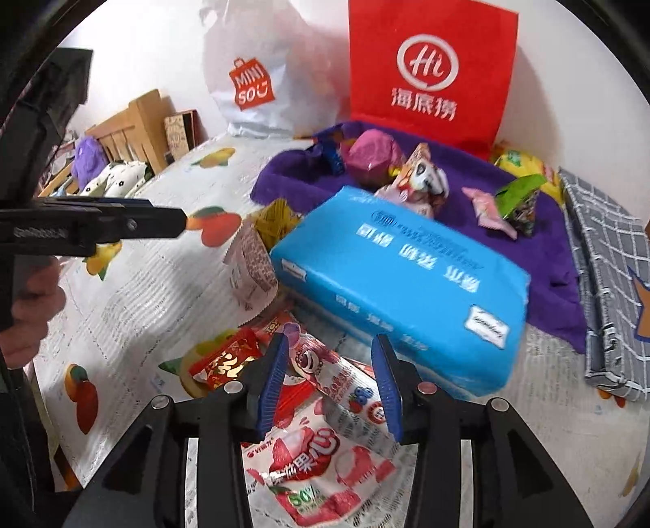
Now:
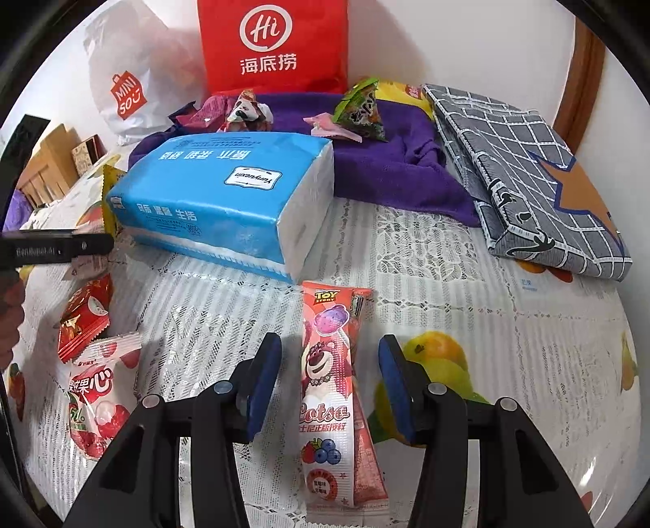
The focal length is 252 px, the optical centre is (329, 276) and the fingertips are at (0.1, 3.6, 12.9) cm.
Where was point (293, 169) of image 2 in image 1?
[513, 321]
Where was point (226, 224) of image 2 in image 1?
[461, 370]
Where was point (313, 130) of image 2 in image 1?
[479, 215]
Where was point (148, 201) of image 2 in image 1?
[361, 303]
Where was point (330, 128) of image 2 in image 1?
[495, 217]
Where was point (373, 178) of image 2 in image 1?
[535, 302]
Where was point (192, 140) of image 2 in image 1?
[393, 216]
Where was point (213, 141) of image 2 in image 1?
[427, 237]
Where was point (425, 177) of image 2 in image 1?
[568, 311]
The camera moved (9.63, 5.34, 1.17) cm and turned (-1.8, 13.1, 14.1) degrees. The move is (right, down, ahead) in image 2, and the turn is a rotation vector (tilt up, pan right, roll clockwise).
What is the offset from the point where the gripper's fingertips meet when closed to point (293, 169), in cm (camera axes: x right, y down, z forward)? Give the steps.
Same point in image 1: (513, 321)
Lens distortion: too large to triangulate
Depth by eye ≈ 11.7 cm
Right of the camera ≈ -1.8 cm
Down from the camera ≈ -5.3 cm
Offset = (right, down, depth) − fingertips = (-1.8, -5.3, 11.7) − (0.1, 3.6, 12.9) = (-1.9, -8.9, -1.2) cm
Is that point where the fingertips would close? no
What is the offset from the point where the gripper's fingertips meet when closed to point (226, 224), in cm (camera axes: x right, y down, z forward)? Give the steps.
Same point in image 1: (461, 370)
Lens distortion: too large to triangulate
Depth by eye ≈ 11.2 cm
Right of the camera ≈ -5.0 cm
Down from the camera ≈ -2.5 cm
Offset = (right, down, depth) − fingertips = (-5.0, -2.5, 11.2) − (0.1, 3.6, 12.9) = (-5.1, -6.1, -1.7) cm
Is that point where the fingertips would close? no
